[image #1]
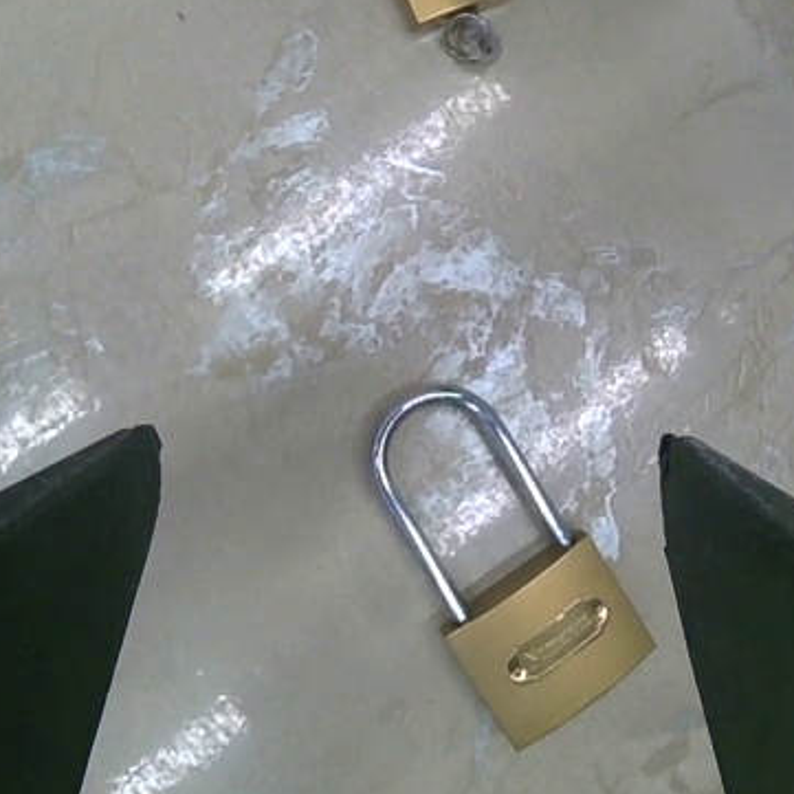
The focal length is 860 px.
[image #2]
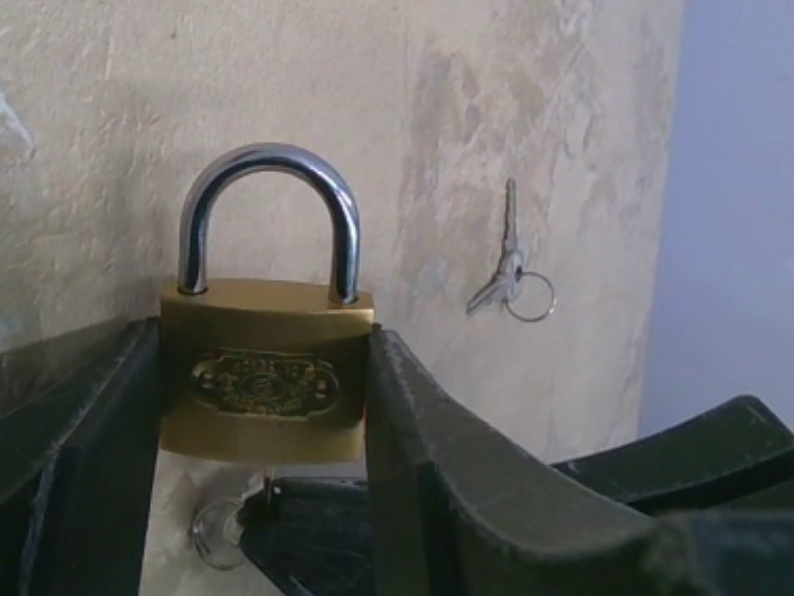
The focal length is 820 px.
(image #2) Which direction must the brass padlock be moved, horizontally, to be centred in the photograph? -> right
